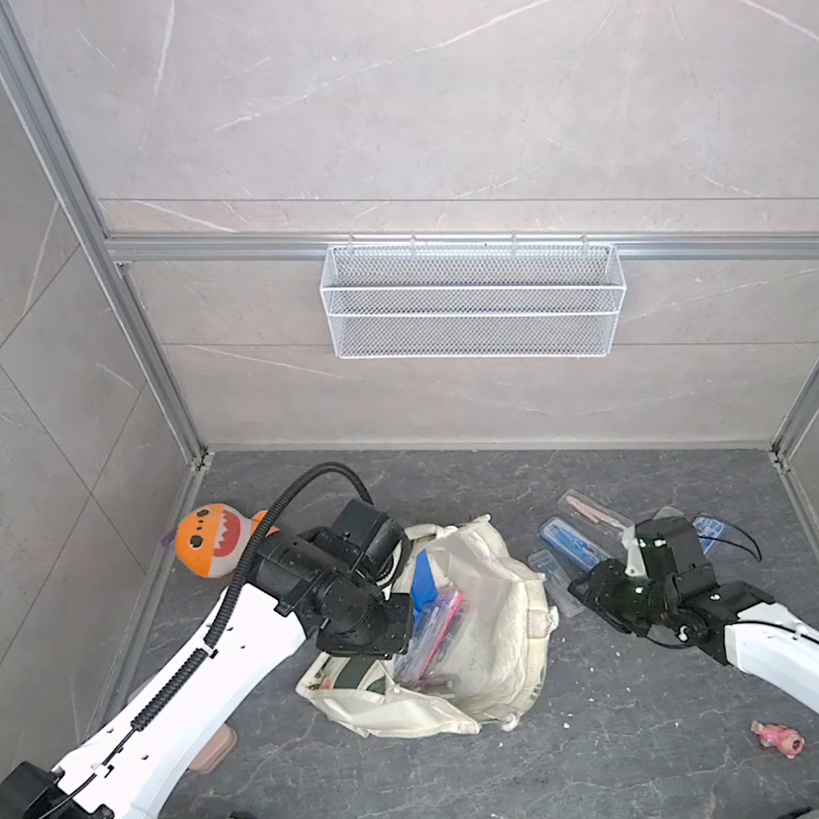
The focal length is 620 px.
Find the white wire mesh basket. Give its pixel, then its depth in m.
(454, 316), 1.007 m
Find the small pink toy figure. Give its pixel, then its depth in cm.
(781, 738), 84.2 cm
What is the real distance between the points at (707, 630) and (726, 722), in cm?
34.6
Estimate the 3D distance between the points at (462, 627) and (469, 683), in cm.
9.1
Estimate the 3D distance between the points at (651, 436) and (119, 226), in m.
0.997
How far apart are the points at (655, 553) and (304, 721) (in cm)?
54.9
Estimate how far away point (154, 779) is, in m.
0.414
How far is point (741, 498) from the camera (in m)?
1.160
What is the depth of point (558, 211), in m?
0.913
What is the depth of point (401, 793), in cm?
82.6
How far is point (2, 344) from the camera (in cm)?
75.2
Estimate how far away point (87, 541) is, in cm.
89.0
